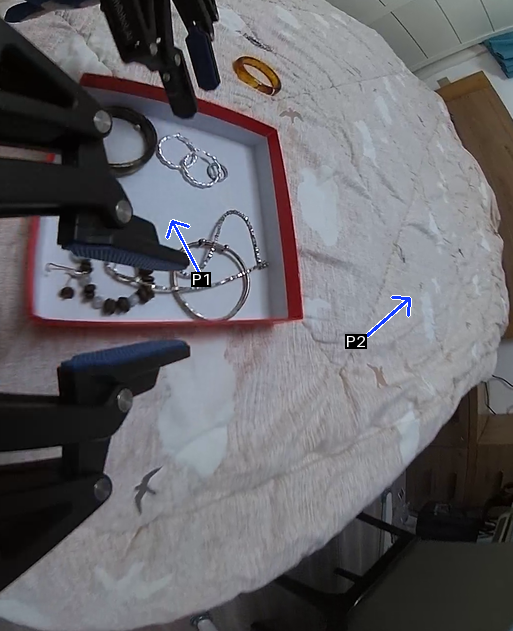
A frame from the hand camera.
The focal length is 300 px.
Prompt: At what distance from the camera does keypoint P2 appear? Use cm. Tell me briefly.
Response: Approximately 48.0 cm.

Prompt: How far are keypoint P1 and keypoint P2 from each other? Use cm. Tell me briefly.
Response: They're about 42.2 cm apart.

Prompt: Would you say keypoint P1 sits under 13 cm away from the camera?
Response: No.

